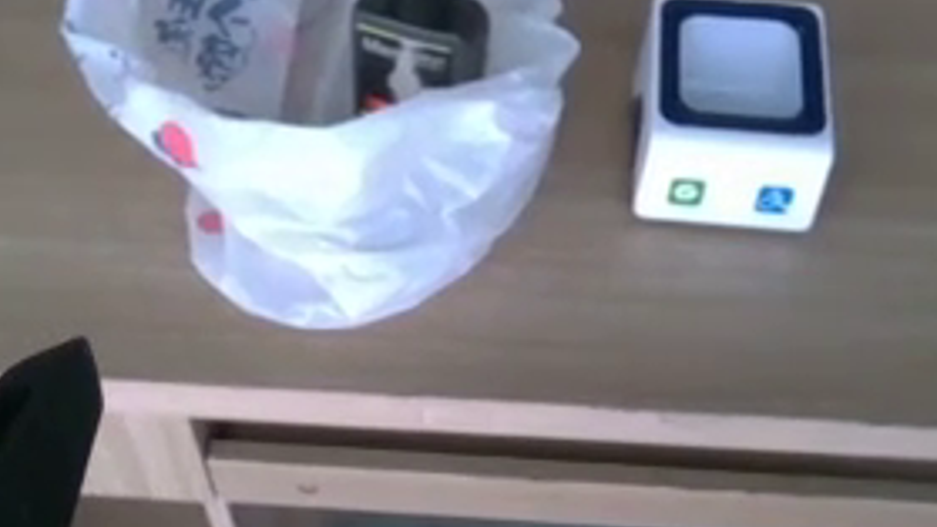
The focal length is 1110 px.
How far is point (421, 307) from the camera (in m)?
0.565
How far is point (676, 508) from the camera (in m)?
0.638
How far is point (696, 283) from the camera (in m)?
0.578
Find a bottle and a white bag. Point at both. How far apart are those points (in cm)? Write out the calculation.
Bottle: pixel (414, 21), depth ~ 52.8 cm
White bag: pixel (347, 209), depth ~ 50.2 cm
Offset in the image plane ~ 10.0 cm
Depth offset = 52.8 - 50.2 = 2.6 cm
Straight-line distance = sqrt(offset in the image plane**2 + depth offset**2) = sqrt(10.0**2 + 2.6**2) = 10.3 cm
